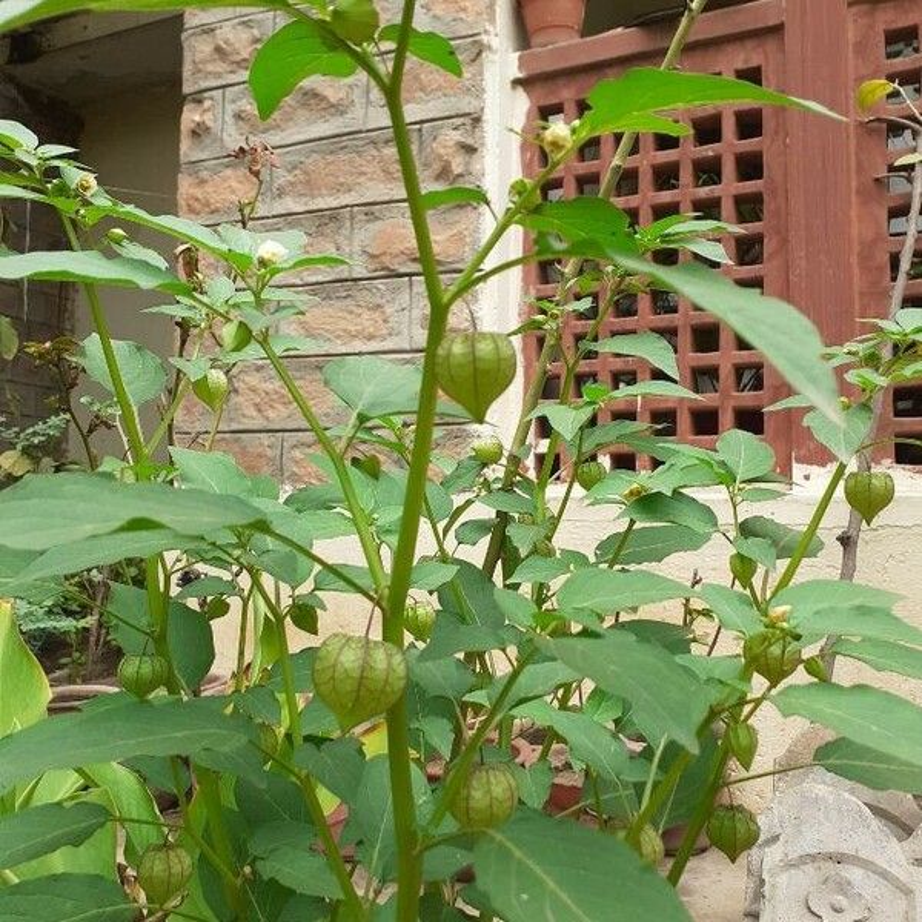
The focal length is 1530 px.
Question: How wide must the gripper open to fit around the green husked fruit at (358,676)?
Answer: It measures about 2.9 centimetres.

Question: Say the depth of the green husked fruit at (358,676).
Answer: The camera is 48.7 centimetres from the green husked fruit at (358,676).

